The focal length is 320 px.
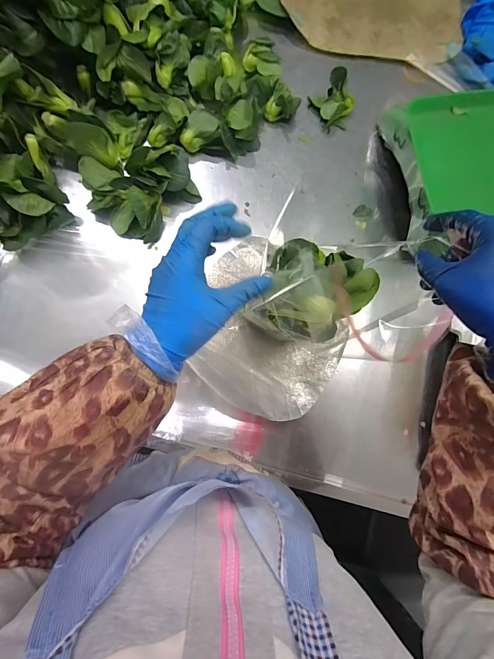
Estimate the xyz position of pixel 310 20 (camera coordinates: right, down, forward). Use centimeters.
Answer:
(11.9, -57.7, 59.7)

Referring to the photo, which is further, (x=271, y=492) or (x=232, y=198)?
(x=232, y=198)

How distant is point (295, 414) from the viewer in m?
0.495

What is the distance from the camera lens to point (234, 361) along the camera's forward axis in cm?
49.7

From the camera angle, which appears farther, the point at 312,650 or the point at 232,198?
the point at 232,198

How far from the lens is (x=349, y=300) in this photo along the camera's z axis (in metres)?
0.378

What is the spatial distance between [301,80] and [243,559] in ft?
2.410

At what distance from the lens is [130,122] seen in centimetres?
50.7

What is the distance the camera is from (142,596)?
0.608 feet

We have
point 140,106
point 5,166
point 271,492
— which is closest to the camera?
point 271,492

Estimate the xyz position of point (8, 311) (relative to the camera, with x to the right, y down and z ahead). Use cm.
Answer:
(-35.1, -2.7, 47.0)

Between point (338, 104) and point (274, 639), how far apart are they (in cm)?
70.2

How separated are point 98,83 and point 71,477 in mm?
570

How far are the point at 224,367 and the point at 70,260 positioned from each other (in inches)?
11.35

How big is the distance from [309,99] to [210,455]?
2.026ft

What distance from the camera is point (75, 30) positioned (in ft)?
1.434

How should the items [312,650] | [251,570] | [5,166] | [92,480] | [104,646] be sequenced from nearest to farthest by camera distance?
[104,646] < [312,650] < [251,570] < [92,480] < [5,166]

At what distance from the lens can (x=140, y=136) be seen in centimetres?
51.8

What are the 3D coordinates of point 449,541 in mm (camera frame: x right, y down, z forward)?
(160, 167, 252)

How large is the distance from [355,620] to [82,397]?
234mm

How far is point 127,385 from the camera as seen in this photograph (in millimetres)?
233

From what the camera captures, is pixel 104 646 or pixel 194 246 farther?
pixel 194 246

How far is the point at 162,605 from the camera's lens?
184 millimetres
